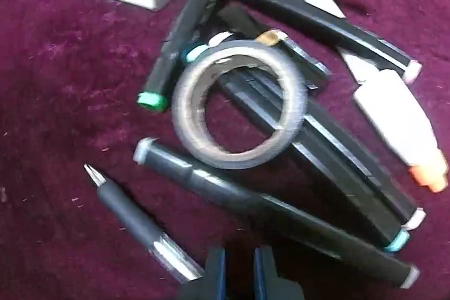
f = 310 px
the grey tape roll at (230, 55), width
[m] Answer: 0.061 metres
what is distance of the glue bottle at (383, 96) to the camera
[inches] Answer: 5.5 inches
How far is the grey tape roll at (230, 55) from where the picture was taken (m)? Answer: 0.138 metres
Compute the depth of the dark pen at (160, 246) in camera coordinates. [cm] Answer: 13.2 centimetres
